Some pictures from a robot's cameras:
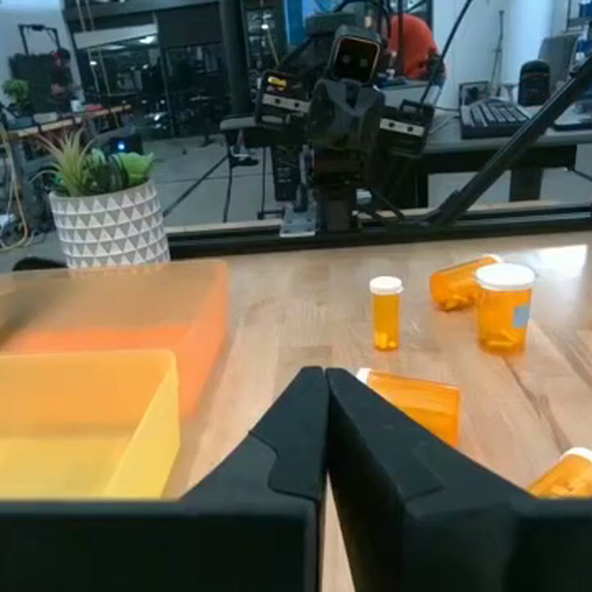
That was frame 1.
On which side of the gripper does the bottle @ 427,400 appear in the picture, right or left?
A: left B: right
B

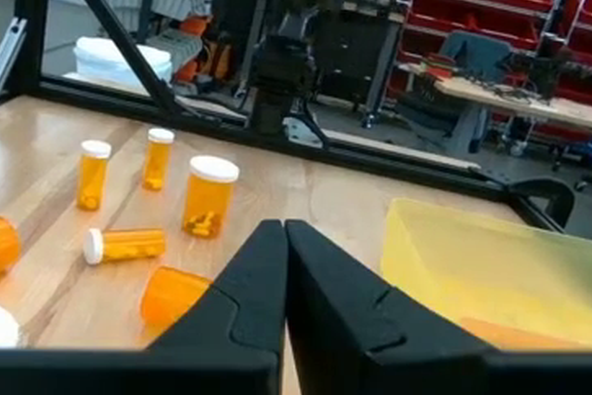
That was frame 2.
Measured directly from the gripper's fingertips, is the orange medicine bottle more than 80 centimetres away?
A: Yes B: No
B

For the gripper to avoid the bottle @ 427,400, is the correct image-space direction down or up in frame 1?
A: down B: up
B

